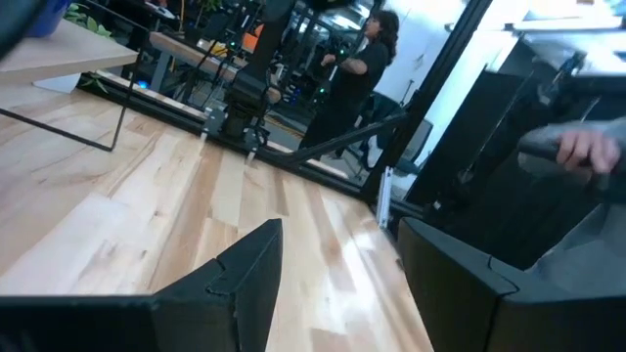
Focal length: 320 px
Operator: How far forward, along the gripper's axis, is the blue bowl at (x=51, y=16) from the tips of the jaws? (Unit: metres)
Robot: 0.215 m
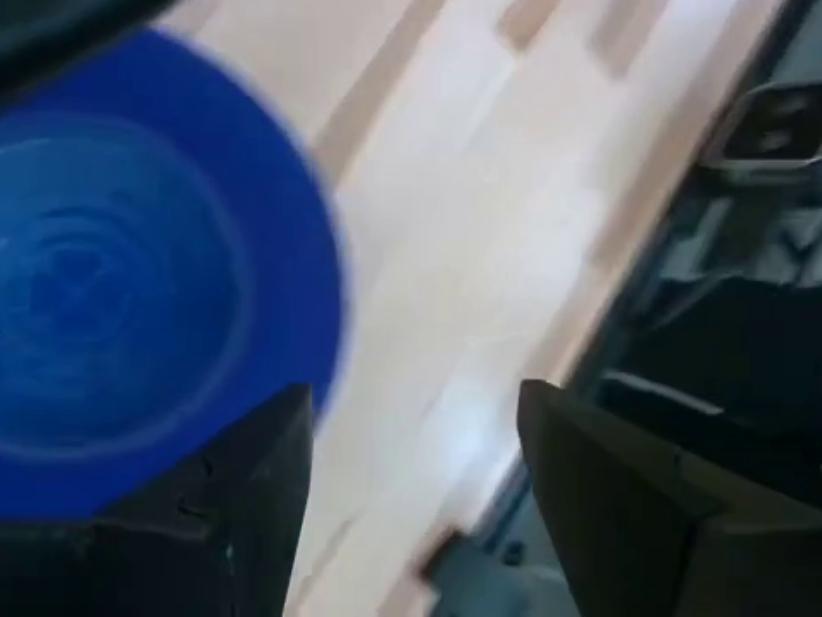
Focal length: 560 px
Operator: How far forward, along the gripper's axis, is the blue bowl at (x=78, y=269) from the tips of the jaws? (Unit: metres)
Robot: 0.052 m
